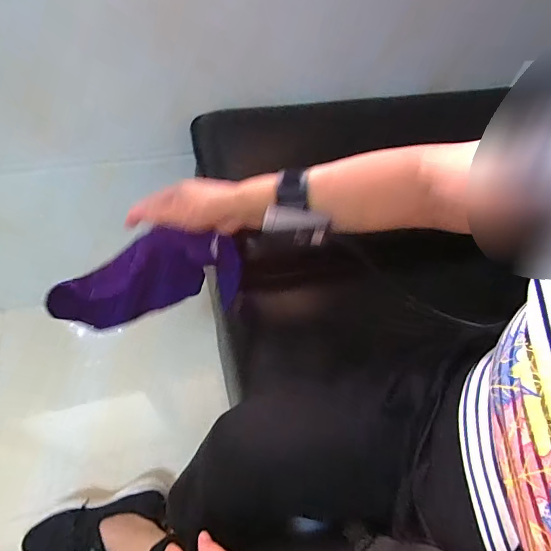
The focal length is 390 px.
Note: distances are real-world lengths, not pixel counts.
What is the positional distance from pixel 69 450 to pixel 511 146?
6.783ft

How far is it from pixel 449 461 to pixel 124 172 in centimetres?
70.7

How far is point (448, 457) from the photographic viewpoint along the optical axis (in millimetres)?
379

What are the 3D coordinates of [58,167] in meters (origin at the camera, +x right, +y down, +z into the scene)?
(-0.402, -0.199, 0.718)

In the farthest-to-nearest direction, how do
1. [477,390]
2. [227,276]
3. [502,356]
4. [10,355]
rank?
[10,355] → [227,276] → [477,390] → [502,356]

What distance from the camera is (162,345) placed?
1.584m

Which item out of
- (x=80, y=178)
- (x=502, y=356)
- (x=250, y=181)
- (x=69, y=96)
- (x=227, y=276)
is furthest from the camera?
(x=80, y=178)

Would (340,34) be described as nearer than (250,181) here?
No

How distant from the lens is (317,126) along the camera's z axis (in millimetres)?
697

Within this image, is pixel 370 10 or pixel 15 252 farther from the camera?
pixel 15 252

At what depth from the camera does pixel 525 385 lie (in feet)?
0.802

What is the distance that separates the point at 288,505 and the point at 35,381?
4.736ft

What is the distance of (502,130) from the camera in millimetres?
739

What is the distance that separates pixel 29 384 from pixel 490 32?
178.5cm

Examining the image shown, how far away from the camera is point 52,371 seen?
1.513m

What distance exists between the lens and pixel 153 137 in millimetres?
730

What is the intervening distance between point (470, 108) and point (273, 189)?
0.543 m

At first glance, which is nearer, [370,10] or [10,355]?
[370,10]

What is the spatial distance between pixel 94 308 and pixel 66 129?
1.276 ft

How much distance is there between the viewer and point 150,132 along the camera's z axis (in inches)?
28.54

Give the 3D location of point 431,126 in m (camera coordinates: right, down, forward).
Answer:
(0.290, -0.277, 0.719)

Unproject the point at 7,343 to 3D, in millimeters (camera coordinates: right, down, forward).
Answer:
(-982, 250, 1418)

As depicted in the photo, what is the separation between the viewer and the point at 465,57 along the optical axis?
0.763m
